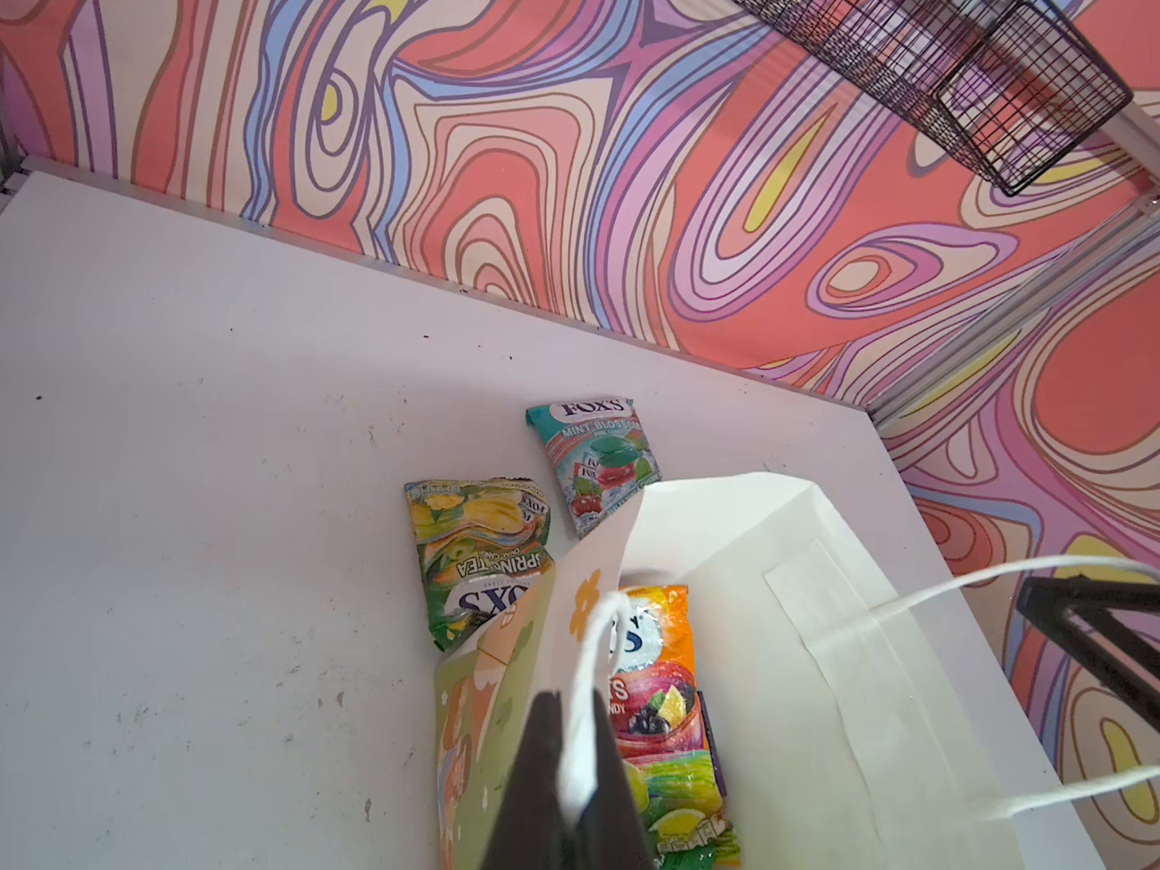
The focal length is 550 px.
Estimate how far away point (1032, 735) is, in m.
0.66
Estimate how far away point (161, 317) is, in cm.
46.0
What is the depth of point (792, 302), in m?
0.78
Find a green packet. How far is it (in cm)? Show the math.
Pixel: (481, 522)
Edge pixels: (420, 568), (544, 546)
Size in pixels = sqrt((544 - 420)^2 + (568 - 546)^2) = 126 px
Actual size: about 9.9 cm
Distance from the camera = focal length * actual size / size in pixels = 550 * 9.9 / 126 = 43.2 cm
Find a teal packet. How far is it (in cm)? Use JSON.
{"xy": [595, 441], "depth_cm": 55.3}
